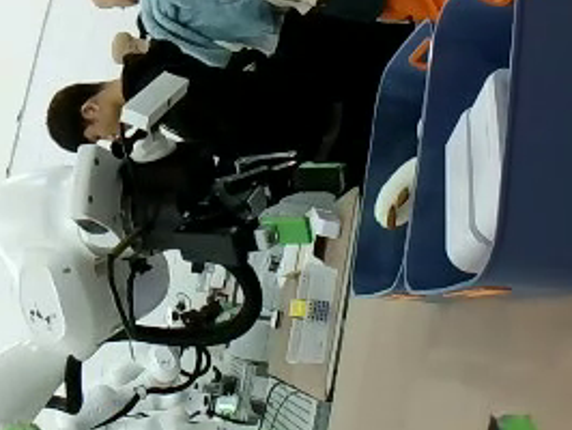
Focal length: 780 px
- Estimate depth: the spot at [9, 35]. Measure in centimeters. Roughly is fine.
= 487
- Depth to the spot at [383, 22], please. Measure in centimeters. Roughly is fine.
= 231
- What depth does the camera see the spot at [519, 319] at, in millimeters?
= 661
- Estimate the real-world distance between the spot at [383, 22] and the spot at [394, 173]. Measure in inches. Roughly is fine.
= 62
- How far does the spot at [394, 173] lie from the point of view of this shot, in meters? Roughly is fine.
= 0.85
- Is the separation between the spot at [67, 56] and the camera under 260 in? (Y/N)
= Y
